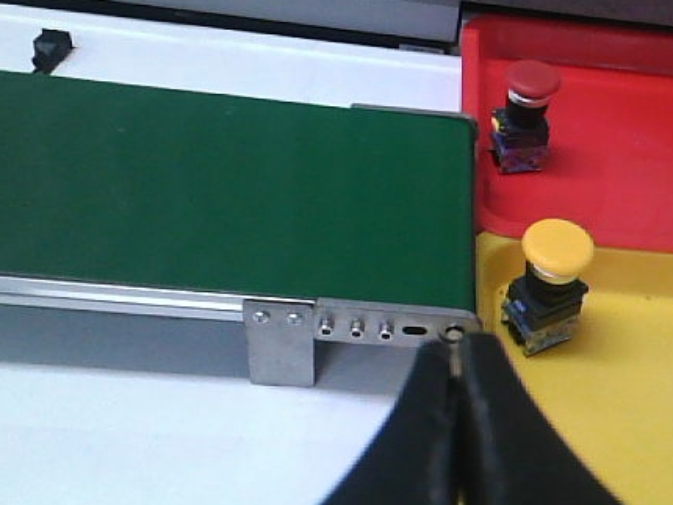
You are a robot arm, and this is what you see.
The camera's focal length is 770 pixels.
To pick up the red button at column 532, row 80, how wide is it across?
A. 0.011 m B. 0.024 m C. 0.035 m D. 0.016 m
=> C. 0.035 m
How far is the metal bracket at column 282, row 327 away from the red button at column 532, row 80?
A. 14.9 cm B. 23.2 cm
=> B. 23.2 cm
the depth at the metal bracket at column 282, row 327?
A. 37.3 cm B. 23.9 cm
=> A. 37.3 cm
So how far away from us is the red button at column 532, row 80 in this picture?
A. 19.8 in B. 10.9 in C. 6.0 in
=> A. 19.8 in
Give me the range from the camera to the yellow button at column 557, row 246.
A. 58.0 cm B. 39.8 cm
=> B. 39.8 cm
